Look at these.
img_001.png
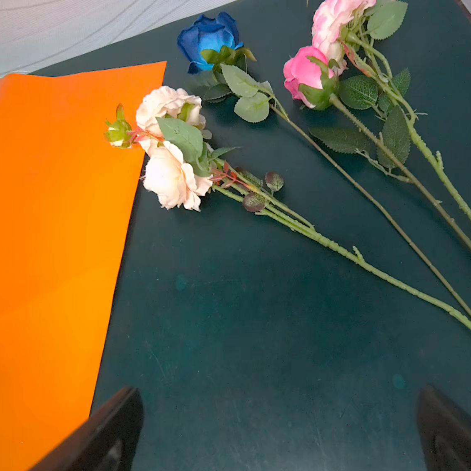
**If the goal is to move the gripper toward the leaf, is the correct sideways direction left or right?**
Right

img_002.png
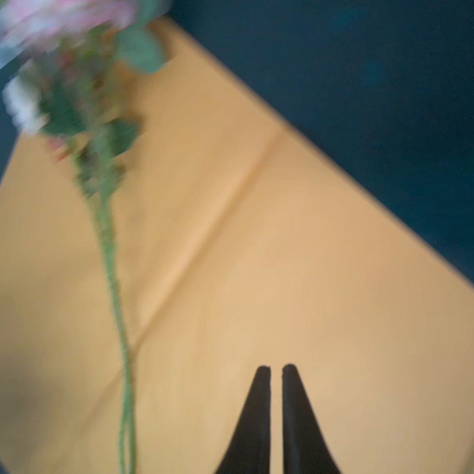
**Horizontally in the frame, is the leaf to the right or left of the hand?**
Left

